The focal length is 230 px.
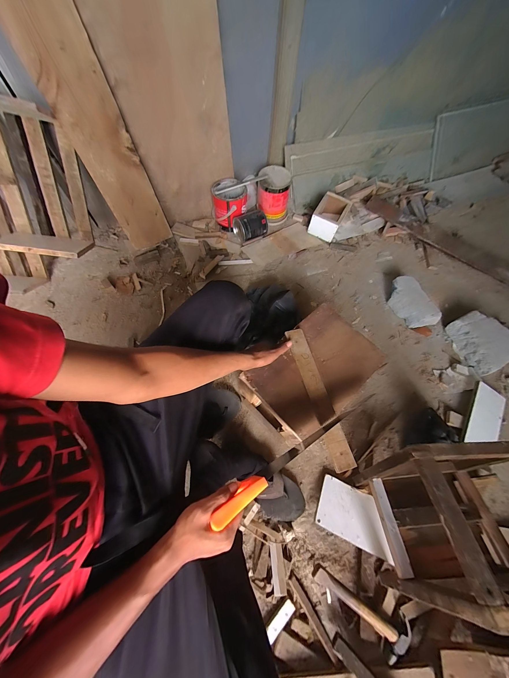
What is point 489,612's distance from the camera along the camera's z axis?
11.17 inches

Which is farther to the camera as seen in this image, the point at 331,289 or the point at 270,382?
the point at 331,289

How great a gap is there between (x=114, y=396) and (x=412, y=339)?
0.964 meters

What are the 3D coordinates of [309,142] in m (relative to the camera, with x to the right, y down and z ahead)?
(0.255, -0.913, 1.065)

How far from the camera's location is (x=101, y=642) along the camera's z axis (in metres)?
0.269

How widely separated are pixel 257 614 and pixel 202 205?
134.2 cm

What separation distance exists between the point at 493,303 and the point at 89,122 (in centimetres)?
161.4

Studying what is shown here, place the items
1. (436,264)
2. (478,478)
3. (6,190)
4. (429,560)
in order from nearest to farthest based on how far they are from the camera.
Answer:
(429,560) → (478,478) → (6,190) → (436,264)

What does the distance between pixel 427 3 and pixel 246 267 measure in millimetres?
1239

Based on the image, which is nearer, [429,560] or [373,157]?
[429,560]

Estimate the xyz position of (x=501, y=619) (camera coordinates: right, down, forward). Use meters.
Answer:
(0.297, 0.338, 0.275)

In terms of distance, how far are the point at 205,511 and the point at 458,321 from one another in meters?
1.027

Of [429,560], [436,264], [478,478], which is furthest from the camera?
[436,264]

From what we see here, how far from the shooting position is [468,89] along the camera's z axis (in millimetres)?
1141

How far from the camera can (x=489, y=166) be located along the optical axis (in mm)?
1389

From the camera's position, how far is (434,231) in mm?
1094

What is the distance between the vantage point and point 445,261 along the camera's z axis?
1037 millimetres

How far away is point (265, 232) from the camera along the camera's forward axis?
1032 mm

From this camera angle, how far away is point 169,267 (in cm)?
101.4

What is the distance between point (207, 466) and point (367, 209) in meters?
1.309

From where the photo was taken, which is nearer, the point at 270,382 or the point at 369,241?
the point at 270,382

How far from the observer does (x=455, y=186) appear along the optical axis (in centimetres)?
130.9

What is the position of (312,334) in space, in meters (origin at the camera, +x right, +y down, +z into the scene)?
(0.156, -0.011, 0.617)
